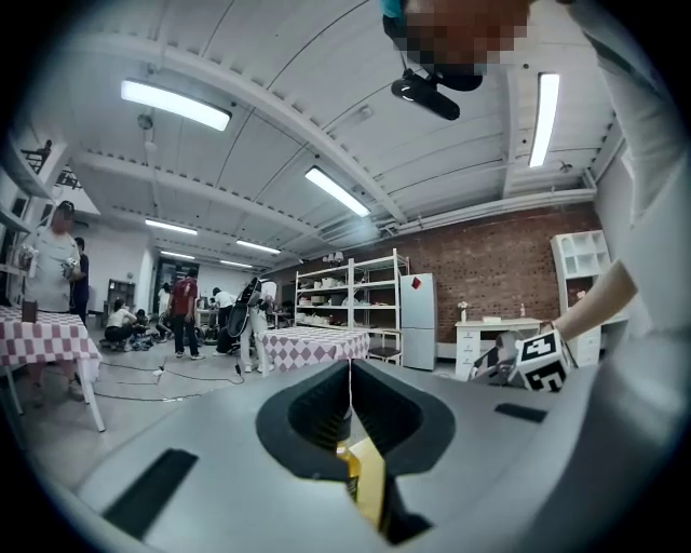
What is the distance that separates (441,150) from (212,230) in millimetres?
5256

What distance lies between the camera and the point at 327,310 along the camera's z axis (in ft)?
13.406

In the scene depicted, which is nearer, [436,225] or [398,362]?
[398,362]

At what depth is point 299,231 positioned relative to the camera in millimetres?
3996

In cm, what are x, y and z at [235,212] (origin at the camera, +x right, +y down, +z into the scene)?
(-240.9, -142.9, 293.4)

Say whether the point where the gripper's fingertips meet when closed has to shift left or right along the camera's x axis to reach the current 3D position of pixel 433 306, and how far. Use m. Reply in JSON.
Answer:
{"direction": "right", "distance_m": 1.278}

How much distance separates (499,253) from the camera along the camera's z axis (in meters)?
2.172

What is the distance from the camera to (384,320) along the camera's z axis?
3340mm

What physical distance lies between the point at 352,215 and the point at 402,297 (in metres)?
1.884

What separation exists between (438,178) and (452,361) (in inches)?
119.85

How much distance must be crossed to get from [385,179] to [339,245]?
2.279 meters

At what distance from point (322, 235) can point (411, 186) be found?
7.554 ft

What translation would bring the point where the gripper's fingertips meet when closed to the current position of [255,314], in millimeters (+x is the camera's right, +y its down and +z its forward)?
(-1281, 437, 1911)

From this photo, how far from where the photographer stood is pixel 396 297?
261.7 cm

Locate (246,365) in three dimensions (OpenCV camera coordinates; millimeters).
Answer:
(-1478, 1259, 1974)

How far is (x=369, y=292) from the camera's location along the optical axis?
144.56 inches

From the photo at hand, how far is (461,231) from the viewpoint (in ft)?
8.563

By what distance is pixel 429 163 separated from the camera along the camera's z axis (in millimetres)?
1840

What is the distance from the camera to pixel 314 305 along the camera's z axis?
3.918m

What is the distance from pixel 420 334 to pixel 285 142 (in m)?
3.246

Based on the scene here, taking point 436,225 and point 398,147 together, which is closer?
point 398,147

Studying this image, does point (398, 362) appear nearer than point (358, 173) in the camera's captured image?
No

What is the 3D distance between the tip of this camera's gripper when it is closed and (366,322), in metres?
3.592

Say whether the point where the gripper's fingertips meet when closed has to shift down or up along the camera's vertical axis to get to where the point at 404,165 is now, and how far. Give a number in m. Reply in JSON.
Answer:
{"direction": "up", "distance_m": 1.633}

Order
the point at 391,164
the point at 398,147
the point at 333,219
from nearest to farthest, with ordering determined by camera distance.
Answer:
the point at 398,147 < the point at 391,164 < the point at 333,219

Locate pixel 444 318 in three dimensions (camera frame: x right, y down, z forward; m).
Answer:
(1.735, 0.712, 2.674)

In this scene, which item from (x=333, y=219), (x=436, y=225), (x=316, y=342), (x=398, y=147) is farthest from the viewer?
(x=333, y=219)
